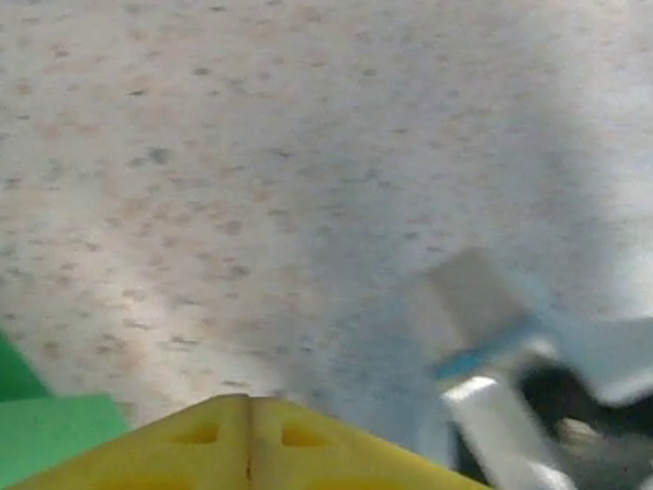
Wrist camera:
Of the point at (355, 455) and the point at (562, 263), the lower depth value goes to the point at (355, 455).
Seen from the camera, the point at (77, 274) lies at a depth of 162 mm.
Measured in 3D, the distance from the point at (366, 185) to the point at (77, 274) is 99 mm.
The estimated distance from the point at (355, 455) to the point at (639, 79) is 331 mm.
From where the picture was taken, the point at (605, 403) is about 134 mm away.
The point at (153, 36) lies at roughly 173 mm from the camera.
